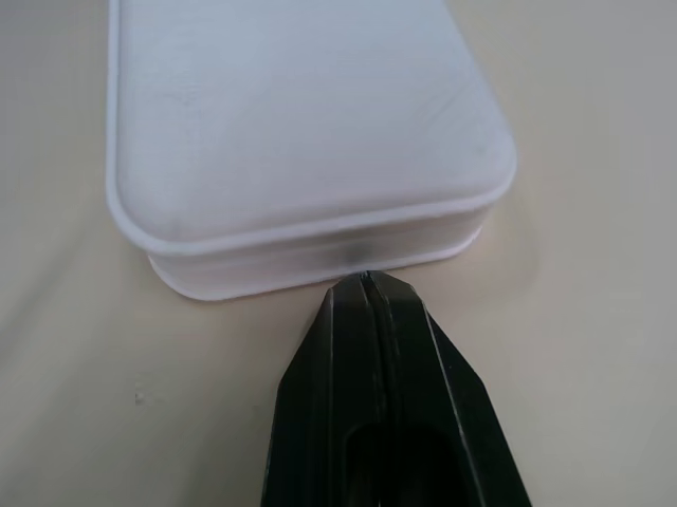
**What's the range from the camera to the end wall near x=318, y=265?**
Roughly 9.4 centimetres.

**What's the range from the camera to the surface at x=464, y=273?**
Roughly 10.5 centimetres.

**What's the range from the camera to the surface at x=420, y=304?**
Roughly 7.3 centimetres.

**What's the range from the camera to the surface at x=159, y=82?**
Roughly 9.2 centimetres.

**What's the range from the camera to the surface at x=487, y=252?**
Roughly 10.8 centimetres.

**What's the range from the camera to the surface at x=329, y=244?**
Roughly 8.6 centimetres.

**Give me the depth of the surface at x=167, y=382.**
Roughly 9.3 centimetres.

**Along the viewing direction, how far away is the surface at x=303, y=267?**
Roughly 9.4 centimetres.

